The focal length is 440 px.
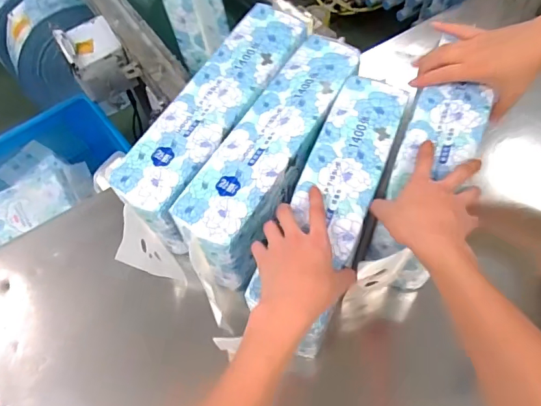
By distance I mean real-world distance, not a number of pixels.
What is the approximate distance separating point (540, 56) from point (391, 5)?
118.6 cm

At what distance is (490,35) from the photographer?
0.553m

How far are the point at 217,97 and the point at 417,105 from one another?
0.261 meters

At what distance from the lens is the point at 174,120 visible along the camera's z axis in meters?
0.571

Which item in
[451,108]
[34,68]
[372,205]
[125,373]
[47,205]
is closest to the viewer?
[372,205]

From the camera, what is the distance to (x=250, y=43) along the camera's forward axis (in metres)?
0.612

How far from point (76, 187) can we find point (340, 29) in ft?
4.175

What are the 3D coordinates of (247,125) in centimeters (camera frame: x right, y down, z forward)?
(-3.0, -10.0, 57.2)

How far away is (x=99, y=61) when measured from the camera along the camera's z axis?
900 mm

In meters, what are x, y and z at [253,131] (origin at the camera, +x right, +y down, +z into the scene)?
(-0.022, -0.092, 0.567)

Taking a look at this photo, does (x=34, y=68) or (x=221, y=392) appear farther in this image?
(x=34, y=68)

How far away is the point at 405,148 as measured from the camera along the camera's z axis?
544 millimetres

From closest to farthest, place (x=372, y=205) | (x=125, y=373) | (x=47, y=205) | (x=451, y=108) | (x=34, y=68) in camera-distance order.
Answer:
(x=372, y=205) < (x=451, y=108) < (x=125, y=373) < (x=47, y=205) < (x=34, y=68)

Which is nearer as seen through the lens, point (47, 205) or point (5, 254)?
point (5, 254)

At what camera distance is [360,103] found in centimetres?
57.9

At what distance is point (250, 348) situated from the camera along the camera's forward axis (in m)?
0.368

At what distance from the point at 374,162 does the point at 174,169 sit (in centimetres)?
24.5

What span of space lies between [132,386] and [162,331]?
0.088 meters

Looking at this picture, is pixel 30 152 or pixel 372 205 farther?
pixel 30 152

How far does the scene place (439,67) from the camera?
1.923 feet

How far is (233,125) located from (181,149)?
2.89 inches

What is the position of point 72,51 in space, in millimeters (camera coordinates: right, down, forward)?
(-393, -301, 877)

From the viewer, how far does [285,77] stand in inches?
23.92
